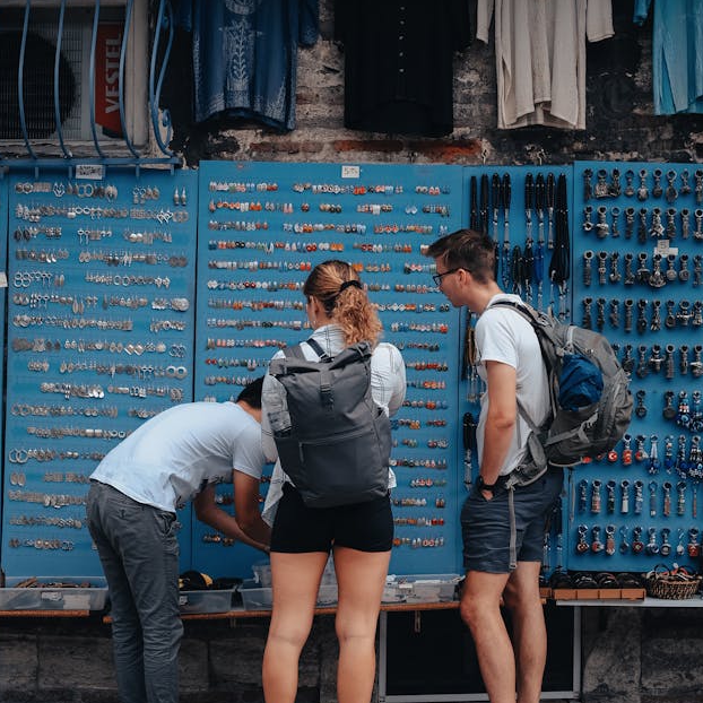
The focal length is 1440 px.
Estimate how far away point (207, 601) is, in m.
6.680
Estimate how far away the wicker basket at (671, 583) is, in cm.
673.8
